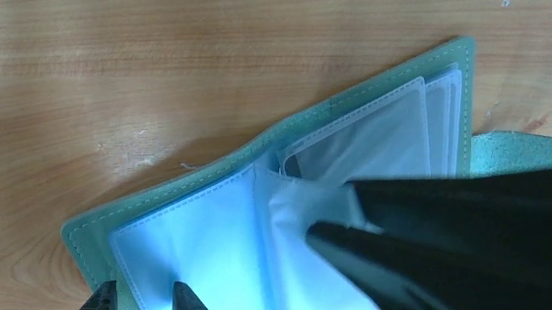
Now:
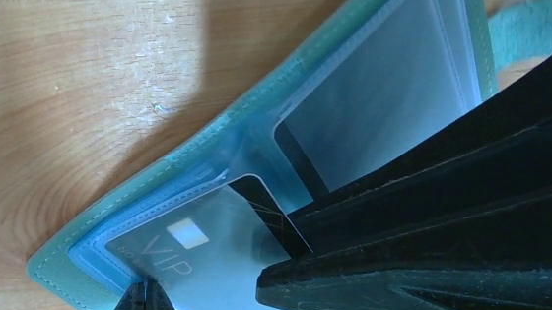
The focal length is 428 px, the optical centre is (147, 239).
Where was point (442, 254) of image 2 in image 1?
moved
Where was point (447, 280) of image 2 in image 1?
moved
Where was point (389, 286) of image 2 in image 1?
moved
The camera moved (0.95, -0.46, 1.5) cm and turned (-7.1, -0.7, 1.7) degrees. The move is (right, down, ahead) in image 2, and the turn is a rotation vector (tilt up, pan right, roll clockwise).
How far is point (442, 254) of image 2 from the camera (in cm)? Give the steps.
Match in image 1: it moved, so can't triangulate
Estimated depth ≈ 8.2 cm
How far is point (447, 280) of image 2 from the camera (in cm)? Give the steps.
Match in image 1: it moved, so can't triangulate
Estimated depth ≈ 8.4 cm
